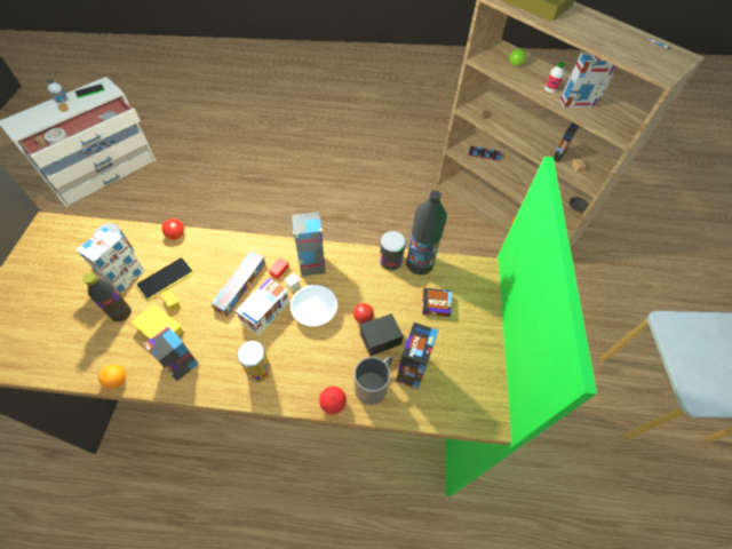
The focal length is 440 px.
depth order the can at (x=254, y=361) vs the box at (x=238, y=284) - farther	the box
the mug at (x=372, y=379) distance from lens	1.2m
the spot at (x=469, y=213) z distance from camera	2.7m
the spot at (x=321, y=324) depth estimate	1.2m
Distance (the can at (x=254, y=361), the box at (x=238, y=284))	0.3m
